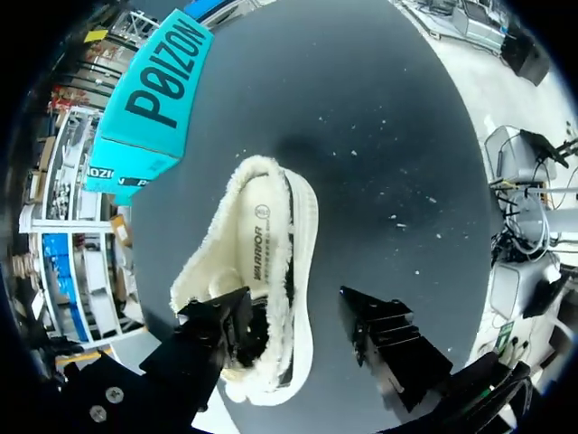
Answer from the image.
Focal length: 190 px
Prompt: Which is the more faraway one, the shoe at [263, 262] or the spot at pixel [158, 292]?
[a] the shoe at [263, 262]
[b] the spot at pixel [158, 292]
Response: [b] the spot at pixel [158, 292]

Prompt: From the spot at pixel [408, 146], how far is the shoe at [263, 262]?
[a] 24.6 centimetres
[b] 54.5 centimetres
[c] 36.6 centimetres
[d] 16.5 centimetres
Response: [d] 16.5 centimetres

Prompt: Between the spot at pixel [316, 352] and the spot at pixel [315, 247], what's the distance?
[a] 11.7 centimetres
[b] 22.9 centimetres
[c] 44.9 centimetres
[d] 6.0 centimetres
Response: [a] 11.7 centimetres

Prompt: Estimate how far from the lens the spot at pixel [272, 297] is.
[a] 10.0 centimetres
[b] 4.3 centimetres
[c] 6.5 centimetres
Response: [a] 10.0 centimetres

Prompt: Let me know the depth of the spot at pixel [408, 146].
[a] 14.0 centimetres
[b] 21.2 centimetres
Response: [a] 14.0 centimetres

